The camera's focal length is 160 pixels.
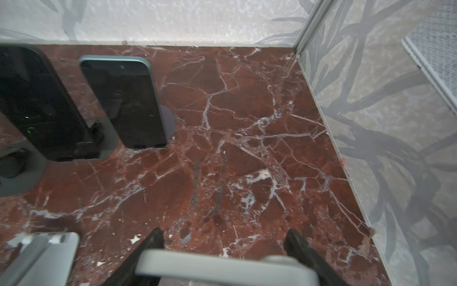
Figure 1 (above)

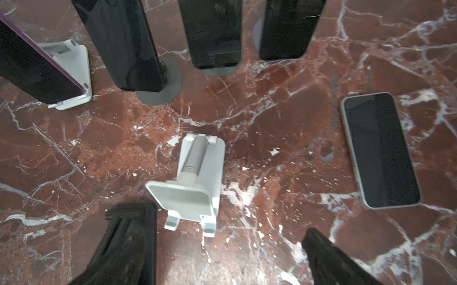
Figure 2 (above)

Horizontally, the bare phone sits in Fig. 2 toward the right.
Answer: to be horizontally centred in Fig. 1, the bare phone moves right.
